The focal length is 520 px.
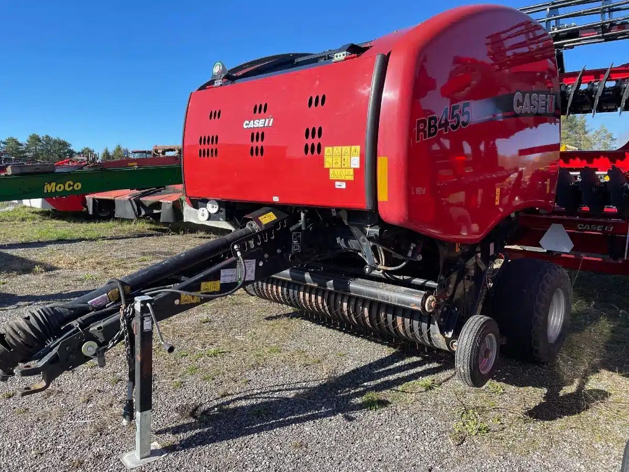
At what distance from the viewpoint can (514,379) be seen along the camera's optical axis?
12.4 ft

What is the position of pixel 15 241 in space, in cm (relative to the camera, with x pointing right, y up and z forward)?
(-551, -10, 962)

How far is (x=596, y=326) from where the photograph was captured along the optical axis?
4973mm

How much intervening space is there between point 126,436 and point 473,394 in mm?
2222

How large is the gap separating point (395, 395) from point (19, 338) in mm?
2298

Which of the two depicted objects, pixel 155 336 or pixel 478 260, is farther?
pixel 155 336

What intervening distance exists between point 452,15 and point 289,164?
132 centimetres

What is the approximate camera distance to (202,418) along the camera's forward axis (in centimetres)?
316

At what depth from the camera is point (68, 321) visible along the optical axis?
9.39ft

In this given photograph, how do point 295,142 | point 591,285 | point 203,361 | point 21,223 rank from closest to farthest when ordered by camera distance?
point 295,142
point 203,361
point 591,285
point 21,223

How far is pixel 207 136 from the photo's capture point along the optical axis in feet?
13.4

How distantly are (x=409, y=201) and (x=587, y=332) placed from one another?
301cm

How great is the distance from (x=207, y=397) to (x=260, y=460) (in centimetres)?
80

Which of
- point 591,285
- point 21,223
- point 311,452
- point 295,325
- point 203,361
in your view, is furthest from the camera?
point 21,223

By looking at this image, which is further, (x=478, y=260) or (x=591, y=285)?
(x=591, y=285)

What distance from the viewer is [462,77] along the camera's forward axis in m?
3.04

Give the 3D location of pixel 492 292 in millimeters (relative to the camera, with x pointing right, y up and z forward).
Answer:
(1366, -435, 3990)

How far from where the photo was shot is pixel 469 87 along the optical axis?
3090 millimetres

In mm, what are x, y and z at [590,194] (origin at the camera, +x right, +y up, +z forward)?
(2701, 402, 5094)

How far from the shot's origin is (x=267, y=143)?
356cm

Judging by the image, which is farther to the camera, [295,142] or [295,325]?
[295,325]

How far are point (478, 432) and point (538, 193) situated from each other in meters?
1.81

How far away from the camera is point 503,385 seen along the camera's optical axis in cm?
369
